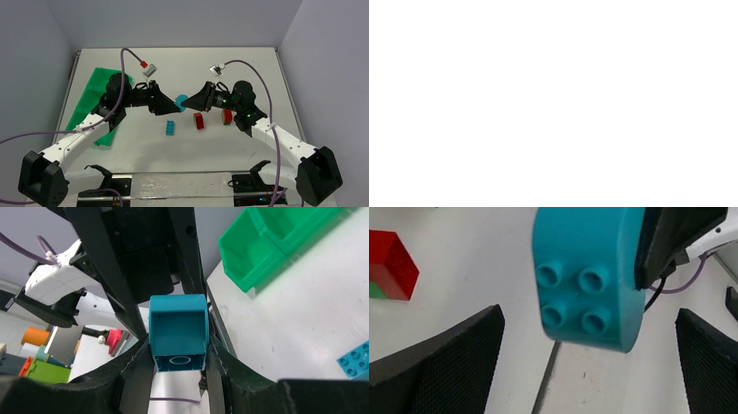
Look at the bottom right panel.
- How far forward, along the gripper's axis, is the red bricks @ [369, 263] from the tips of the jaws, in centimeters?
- 10.0 cm
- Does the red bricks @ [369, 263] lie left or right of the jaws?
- left
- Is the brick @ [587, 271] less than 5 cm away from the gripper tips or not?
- yes
